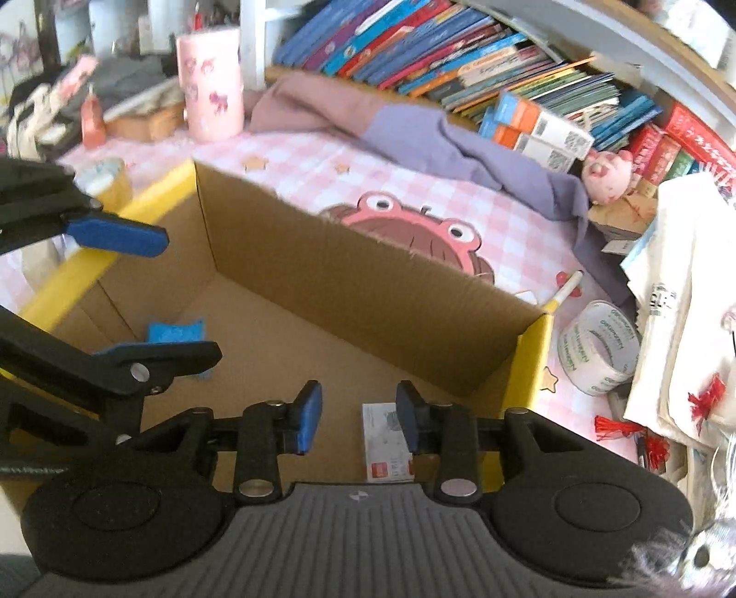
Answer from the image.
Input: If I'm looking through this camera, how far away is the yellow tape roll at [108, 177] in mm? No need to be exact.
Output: 318 mm.
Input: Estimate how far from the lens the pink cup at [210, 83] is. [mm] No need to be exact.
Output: 343 mm.
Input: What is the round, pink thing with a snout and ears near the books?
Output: It is a pig figure.
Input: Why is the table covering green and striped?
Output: It isn't; the covering is pink and white with a checked pattern.
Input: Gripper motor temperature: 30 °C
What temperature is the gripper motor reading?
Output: 30 °C
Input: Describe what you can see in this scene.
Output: Black gripper jaws with blue tips are held over an open cardboard box containing a couple of small items. The box sits on a table with a pink checked covering, among a roll of tape, a bunched-up cloth and other clutter. A shelf packed with books runs along the back.
